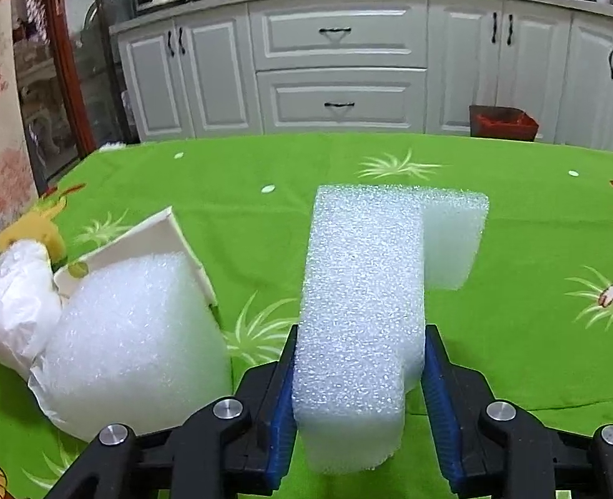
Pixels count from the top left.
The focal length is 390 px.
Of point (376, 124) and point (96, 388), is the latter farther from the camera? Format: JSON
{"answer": false}
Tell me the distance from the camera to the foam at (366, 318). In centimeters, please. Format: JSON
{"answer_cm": 10}
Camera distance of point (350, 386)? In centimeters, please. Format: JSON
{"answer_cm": 9}
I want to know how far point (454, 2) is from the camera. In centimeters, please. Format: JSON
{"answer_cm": 115}
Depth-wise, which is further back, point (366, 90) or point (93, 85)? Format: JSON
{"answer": "point (93, 85)"}
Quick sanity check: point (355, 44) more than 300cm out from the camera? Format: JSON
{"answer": false}
